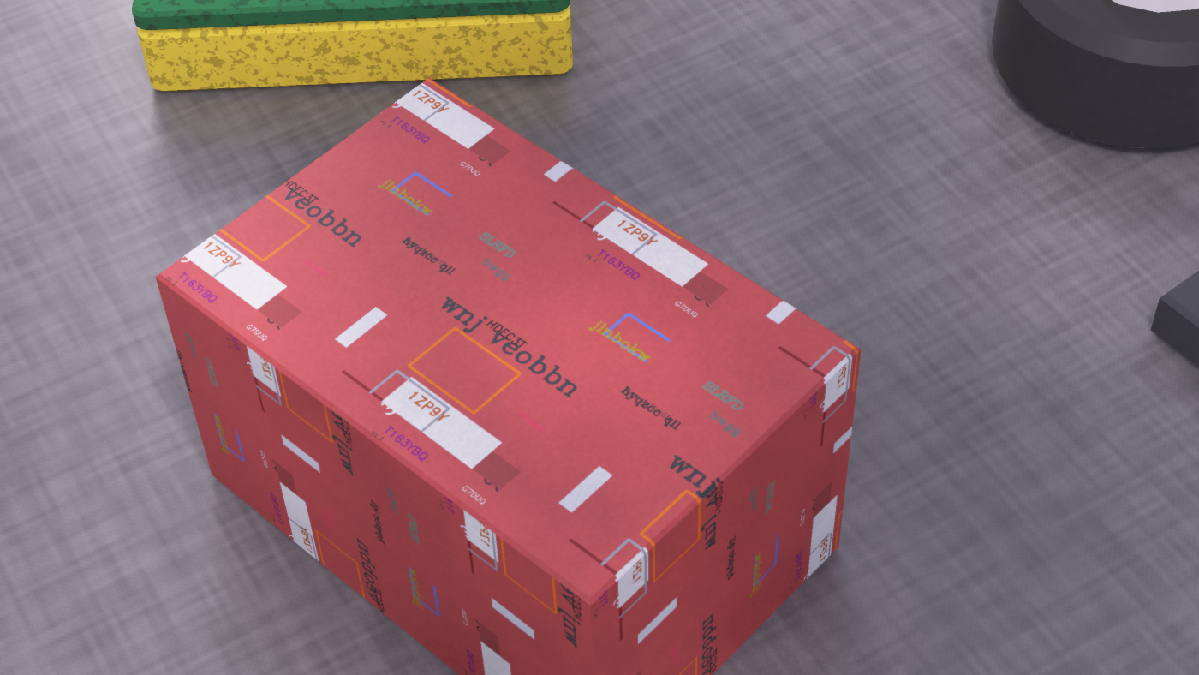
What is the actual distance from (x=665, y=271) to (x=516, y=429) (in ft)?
0.155

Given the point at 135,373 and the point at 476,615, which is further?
the point at 135,373

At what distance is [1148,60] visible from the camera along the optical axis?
0.484 metres

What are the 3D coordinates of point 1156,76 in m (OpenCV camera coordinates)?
(0.133, -0.062, 0.486)

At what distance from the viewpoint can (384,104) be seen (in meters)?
0.527

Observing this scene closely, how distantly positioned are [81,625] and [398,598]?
0.069 metres

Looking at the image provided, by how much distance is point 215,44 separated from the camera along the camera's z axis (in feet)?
1.699

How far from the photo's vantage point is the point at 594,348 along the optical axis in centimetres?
38.4

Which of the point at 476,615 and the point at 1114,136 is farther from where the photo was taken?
the point at 1114,136

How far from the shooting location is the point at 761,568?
15.90 inches

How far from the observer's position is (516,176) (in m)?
0.414

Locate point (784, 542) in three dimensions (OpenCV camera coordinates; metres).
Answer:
(0.037, 0.041, 0.406)

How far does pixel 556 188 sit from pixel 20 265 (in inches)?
6.11

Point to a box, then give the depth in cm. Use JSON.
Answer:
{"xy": [514, 403], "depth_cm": 37.6}

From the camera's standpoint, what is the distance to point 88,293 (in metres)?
0.487

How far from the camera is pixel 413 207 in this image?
0.409 meters

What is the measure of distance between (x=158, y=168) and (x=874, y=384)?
18.9 cm

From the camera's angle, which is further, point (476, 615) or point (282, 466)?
point (282, 466)
